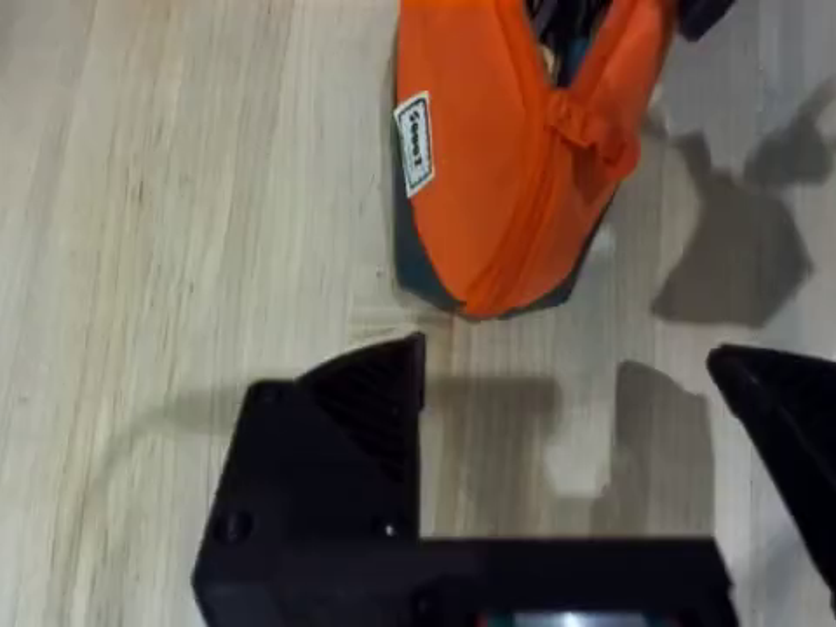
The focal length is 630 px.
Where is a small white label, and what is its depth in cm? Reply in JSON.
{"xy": [417, 143], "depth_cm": 25.0}
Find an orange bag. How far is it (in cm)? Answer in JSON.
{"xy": [511, 166], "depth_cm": 20.9}
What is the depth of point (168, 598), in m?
0.26
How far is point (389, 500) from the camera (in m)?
0.13
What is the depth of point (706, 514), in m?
0.28
